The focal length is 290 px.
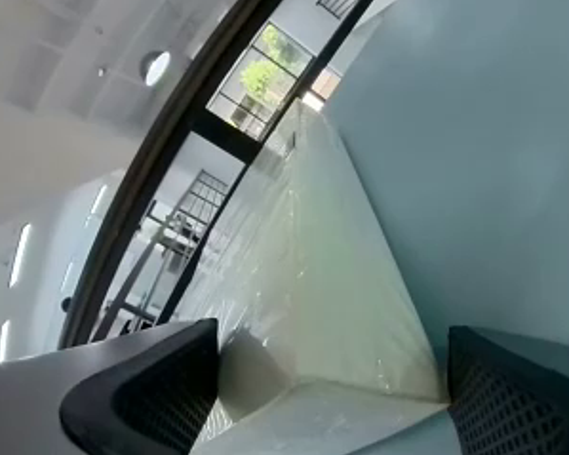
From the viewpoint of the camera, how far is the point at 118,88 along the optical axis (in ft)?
13.902

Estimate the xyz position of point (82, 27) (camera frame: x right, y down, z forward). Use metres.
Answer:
(-2.625, -2.360, 2.756)

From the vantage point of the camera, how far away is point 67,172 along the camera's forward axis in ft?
10.324

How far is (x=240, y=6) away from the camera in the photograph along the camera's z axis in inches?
19.34

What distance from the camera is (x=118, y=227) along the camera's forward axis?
0.606 metres

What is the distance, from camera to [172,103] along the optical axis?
545mm

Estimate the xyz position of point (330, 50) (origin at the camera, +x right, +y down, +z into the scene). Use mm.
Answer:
(99, -415, 590)

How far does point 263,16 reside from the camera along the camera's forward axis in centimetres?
51.0

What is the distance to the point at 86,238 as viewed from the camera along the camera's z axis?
4.706 m

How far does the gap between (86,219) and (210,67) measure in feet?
17.763

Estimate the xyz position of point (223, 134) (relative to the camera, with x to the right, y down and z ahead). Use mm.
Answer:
(-138, -203, 613)

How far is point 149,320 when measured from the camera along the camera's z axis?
2.078m

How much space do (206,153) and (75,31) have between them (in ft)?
11.386

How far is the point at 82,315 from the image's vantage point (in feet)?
2.163
